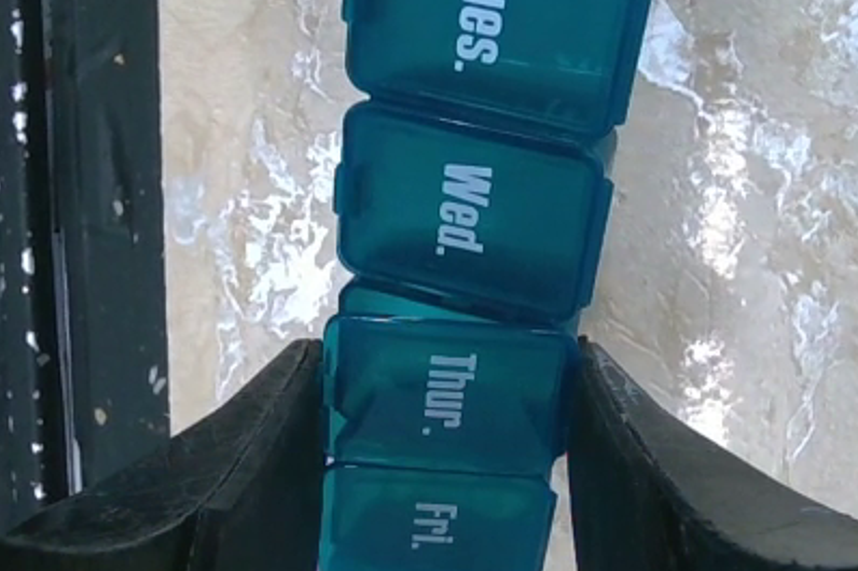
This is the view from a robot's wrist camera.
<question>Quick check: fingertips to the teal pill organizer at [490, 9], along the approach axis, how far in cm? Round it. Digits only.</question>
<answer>1</answer>
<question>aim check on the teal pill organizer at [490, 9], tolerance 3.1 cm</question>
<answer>No</answer>
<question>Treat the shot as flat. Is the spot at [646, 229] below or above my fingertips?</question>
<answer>Above</answer>
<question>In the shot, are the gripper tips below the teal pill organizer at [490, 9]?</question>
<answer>Yes</answer>
